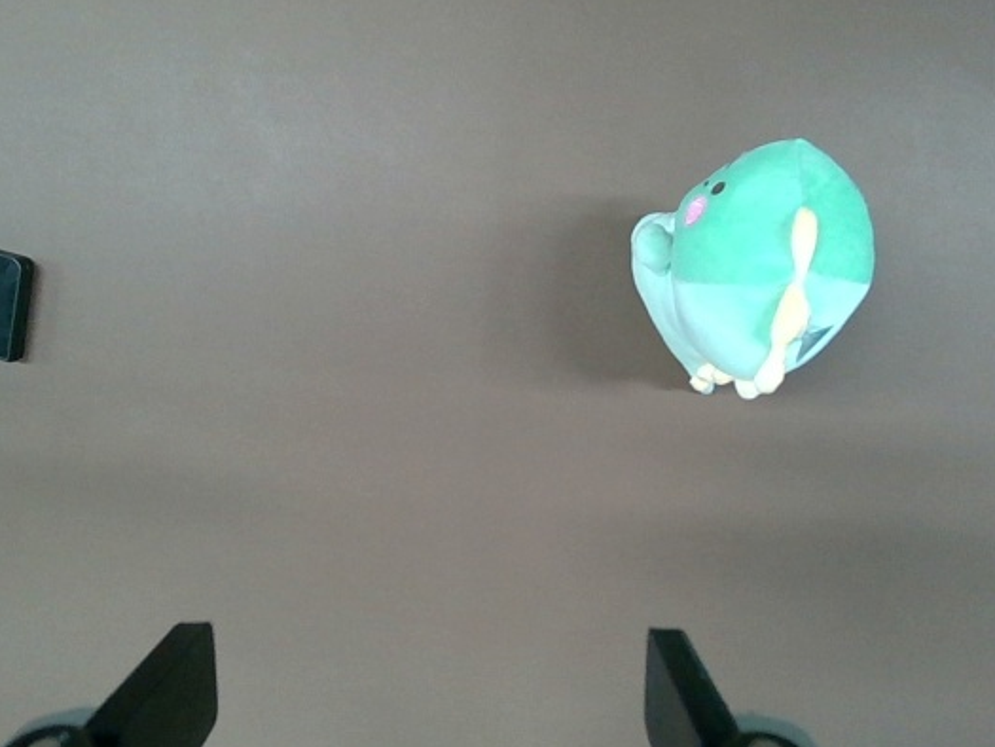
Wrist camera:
Which side should I shove the green plush toy from, right or left, so it slides out of the frame across the closer side edge?

left

Suppose two copies of the green plush toy slid sideways at the same speed in opposite directions. Which way, right or left, is the one that exits the photo first going?

right

